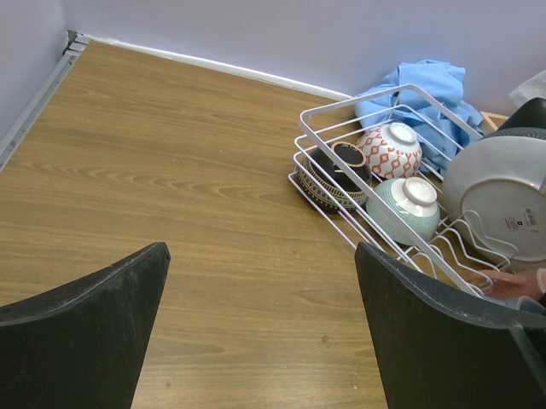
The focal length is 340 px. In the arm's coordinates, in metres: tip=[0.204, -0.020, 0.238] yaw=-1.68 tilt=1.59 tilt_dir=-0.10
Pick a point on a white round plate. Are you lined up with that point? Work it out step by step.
White round plate: at (493, 179)
Spot straight below the gripper: (201, 379)
Gap right in the image ~ 0.315 m
Gap up in the image ~ 0.216 m
Image right, in the arm's axes = (cos(yaw), sin(yaw)) = (cos(-1.68), sin(-1.68)) = (-0.109, -0.994)
Image up, in the arm's axes = (-sin(yaw), cos(yaw)) = (0.994, -0.109)
Move = gap right * image right + gap up * image up = 0.315 * (-0.109, -0.994) + 0.216 * (0.994, -0.109) = (0.180, -0.337) m
Target = tip + move = (0.204, -0.020) + (0.180, -0.337) = (0.384, -0.357) m
Length of the move = sqrt(0.180**2 + (-0.337)**2) = 0.382 m
Lined up (within 0.02 m)? 0.382 >= 0.02, so no
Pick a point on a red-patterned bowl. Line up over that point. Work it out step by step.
Red-patterned bowl: at (389, 146)
Spot straight below the gripper: (201, 379)
Gap right in the image ~ 0.242 m
Gap up in the image ~ 0.341 m
Image right, in the arm's axes = (cos(yaw), sin(yaw)) = (cos(-1.68), sin(-1.68)) = (-0.109, -0.994)
Image up, in the arm's axes = (-sin(yaw), cos(yaw)) = (0.994, -0.109)
Move = gap right * image right + gap up * image up = 0.242 * (-0.109, -0.994) + 0.341 * (0.994, -0.109) = (0.313, -0.278) m
Target = tip + move = (0.204, -0.020) + (0.313, -0.278) = (0.517, -0.298) m
Length of the move = sqrt(0.313**2 + (-0.278)**2) = 0.419 m
Lined up before moving (within 0.02 m)? 0.419 >= 0.02, so no
